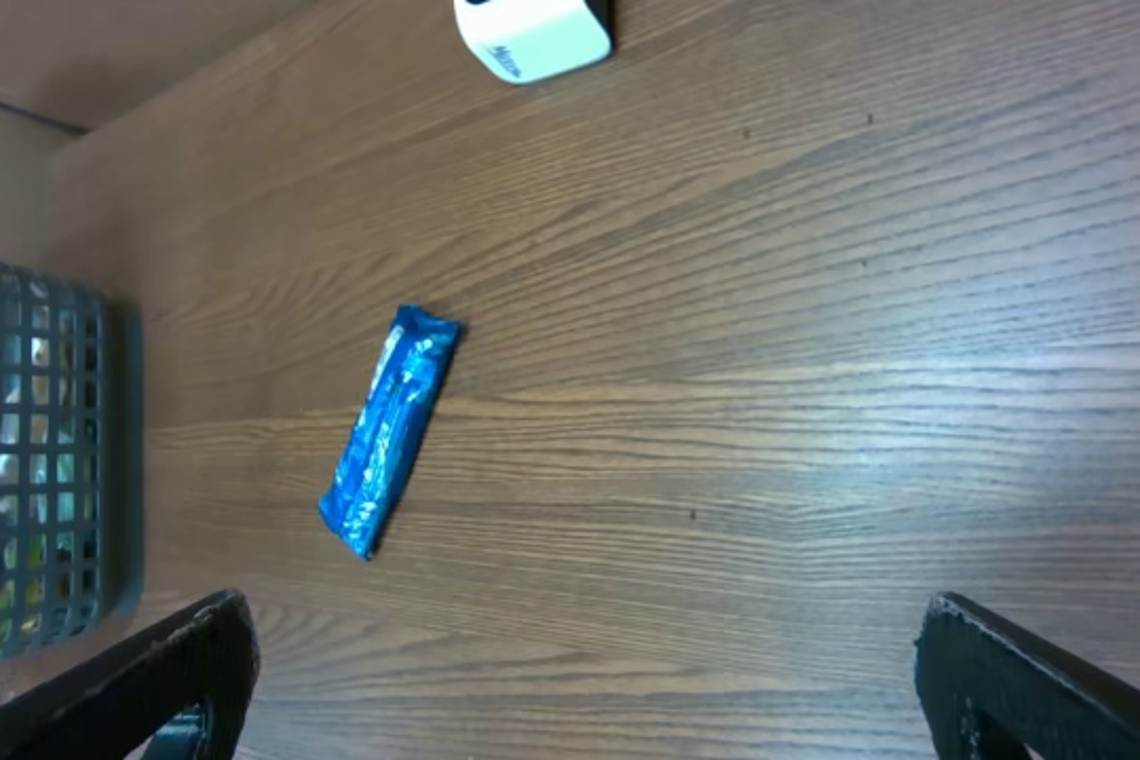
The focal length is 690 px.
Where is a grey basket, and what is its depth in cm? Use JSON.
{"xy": [24, 478], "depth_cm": 61.3}
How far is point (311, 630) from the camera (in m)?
0.556
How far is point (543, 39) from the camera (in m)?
0.428
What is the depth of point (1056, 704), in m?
0.067
